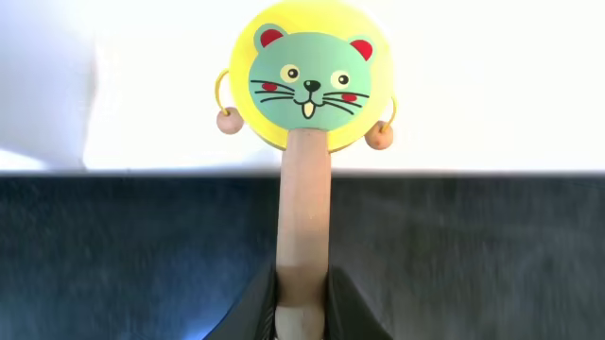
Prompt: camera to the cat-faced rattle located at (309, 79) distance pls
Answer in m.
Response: Close to 0.090 m.

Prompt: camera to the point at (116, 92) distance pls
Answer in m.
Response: Close to 0.157 m.

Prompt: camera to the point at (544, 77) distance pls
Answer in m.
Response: Close to 0.186 m.

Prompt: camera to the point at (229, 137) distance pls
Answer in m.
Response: Close to 0.158 m.

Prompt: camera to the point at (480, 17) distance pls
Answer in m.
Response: Close to 0.191 m.

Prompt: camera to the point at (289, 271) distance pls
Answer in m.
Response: Close to 0.085 m.

